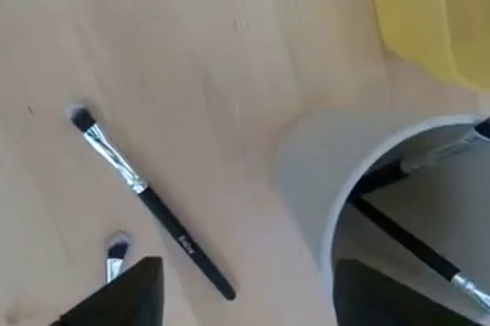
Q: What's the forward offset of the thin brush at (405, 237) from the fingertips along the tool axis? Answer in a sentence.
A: The approach-axis offset between the TCP and the thin brush at (405, 237) is 8.3 centimeters.
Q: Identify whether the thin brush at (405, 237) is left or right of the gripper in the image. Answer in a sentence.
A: The lateral correction needed for the thin brush at (405, 237) is to the right.
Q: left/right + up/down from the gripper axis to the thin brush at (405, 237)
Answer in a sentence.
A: In the tool frame, pointing the fingers straight at the thin brush at (405, 237) calls for a shift of 6.8 centimeters right and 3.0 centimeters down.
